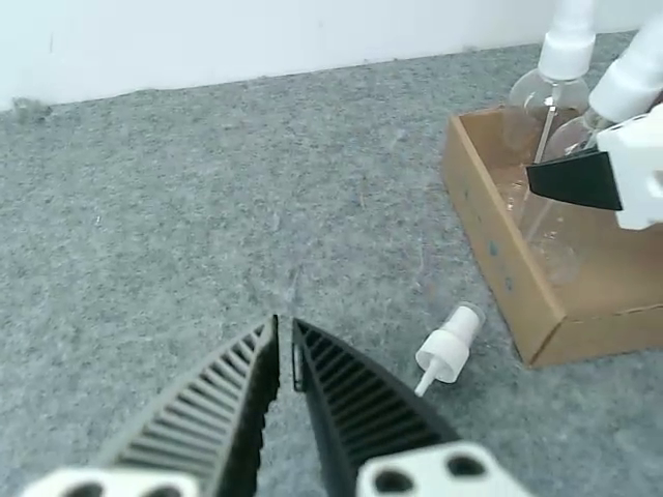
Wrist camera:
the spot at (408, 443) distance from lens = 8 centimetres
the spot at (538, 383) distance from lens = 24 centimetres
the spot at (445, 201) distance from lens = 32 centimetres
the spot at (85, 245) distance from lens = 32 centimetres
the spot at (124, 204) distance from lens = 33 centimetres
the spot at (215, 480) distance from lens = 7 centimetres
